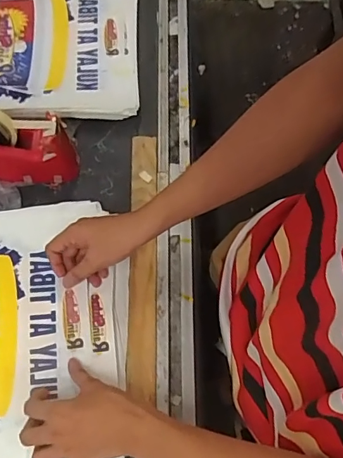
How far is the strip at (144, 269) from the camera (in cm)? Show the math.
Endpoints: (142, 135), (140, 400)
Actual span ≈ 37.5 cm
Apparent span = √((142 − 140)² + (400 − 135)²) = 265 px
Focal length ≈ 460 px
Depth = focal length × actual span / apparent span = 460 × 37.5 / 265 = 65.1 cm
